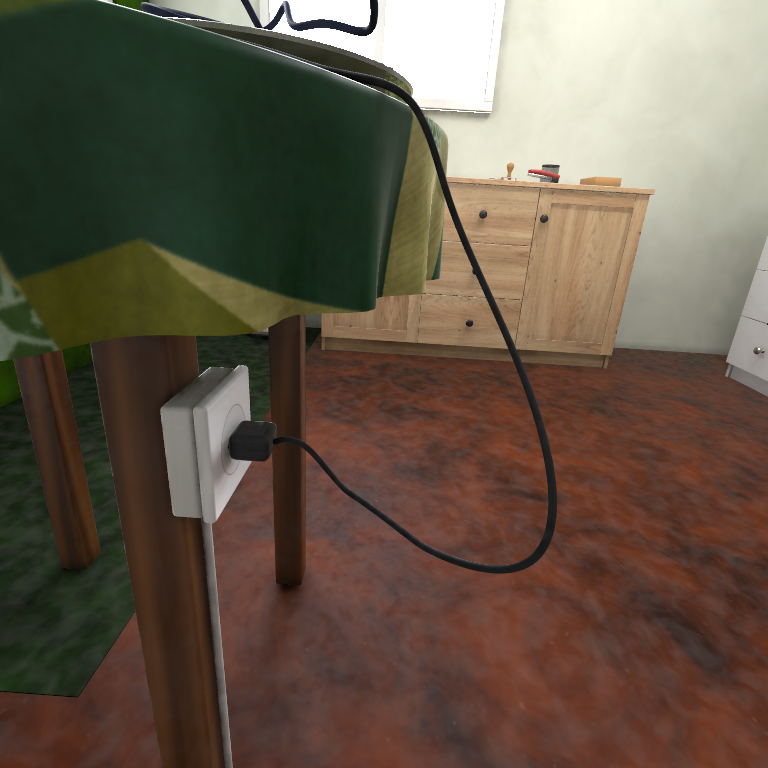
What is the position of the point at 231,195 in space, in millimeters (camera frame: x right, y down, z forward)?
(-65, -81, 200)

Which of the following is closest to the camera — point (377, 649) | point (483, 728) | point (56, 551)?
point (483, 728)

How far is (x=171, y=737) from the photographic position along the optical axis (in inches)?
16.17

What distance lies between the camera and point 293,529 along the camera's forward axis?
0.816m

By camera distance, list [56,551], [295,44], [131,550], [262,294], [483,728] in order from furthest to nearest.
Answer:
[56,551], [483,728], [131,550], [295,44], [262,294]

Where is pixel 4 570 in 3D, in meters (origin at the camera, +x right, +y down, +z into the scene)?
(-0.692, 0.340, 0.852)

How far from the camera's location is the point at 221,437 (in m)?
0.307

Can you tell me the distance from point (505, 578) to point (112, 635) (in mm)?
688

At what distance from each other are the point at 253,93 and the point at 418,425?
4.504 ft

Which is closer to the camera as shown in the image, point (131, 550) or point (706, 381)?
point (131, 550)

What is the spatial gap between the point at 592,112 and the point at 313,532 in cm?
234.4

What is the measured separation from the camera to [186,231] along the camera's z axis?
0.644ft

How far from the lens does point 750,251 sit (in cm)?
243.6

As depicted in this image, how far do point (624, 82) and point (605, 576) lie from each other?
2305mm

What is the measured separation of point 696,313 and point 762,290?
21.00 inches

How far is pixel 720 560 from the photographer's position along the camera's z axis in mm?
995

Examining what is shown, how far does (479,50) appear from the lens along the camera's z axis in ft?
7.104

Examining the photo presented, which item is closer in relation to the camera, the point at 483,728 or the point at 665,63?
the point at 483,728

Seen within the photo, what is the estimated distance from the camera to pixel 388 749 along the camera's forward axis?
1.999ft

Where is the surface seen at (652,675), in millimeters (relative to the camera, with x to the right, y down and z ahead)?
(421, 457, 732)

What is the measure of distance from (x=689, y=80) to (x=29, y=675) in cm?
306.8

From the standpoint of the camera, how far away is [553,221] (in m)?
2.015

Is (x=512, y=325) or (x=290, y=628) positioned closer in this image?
(x=290, y=628)
